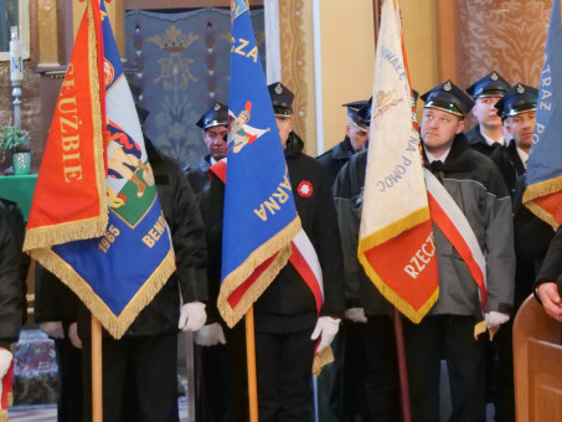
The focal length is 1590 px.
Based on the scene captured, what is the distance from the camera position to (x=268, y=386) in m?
7.36

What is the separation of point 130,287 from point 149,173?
527 mm

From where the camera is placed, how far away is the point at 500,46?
9153 millimetres

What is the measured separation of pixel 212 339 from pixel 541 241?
162 cm

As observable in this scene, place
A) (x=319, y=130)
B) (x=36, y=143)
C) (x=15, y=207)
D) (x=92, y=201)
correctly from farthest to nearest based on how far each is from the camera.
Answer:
(x=36, y=143) > (x=319, y=130) > (x=15, y=207) > (x=92, y=201)

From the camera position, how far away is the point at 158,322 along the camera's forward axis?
706cm

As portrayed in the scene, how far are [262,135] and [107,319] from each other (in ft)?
3.50

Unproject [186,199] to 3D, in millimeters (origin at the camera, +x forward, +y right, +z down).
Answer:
(7252, -428, -54)

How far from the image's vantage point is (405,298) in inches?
284

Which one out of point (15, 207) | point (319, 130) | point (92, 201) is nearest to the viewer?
point (92, 201)

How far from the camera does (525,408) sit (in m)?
4.95

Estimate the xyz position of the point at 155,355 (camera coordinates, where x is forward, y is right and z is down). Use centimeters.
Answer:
(716, -56, 65)

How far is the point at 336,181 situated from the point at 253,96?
1.21m

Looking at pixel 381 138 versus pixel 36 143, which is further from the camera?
pixel 36 143

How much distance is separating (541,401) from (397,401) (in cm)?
297

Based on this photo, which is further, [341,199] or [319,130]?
[319,130]

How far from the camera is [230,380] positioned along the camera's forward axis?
7799 mm

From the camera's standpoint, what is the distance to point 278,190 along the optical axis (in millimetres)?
7052

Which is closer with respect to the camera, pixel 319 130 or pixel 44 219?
pixel 44 219

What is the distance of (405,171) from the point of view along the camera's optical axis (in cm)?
722

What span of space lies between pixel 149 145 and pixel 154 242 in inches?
21.4

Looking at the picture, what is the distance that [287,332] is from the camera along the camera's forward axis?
7.35 m

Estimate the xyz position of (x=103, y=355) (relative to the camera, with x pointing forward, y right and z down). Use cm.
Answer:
(715, -79, 65)
